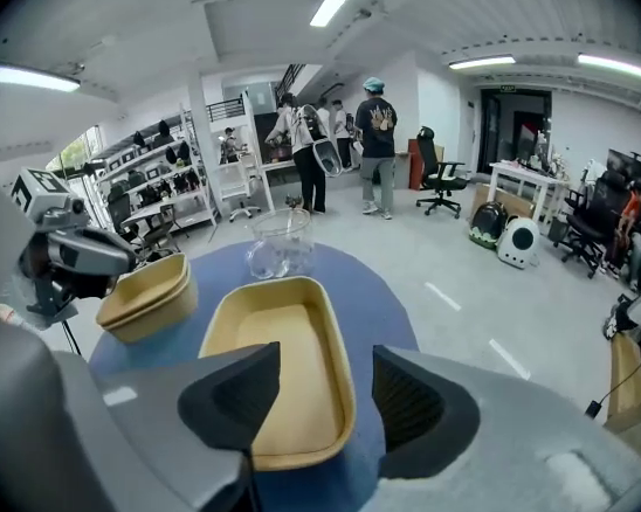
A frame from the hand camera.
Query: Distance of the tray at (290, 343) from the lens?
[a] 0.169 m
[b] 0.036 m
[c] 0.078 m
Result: a
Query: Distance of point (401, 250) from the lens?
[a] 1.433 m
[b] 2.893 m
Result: a
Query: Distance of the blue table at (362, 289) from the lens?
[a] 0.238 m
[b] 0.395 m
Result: a
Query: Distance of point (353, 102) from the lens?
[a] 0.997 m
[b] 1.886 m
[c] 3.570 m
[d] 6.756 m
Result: c
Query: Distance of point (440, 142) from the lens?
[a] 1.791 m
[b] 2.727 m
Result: b
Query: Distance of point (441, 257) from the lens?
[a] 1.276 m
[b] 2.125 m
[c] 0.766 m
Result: a
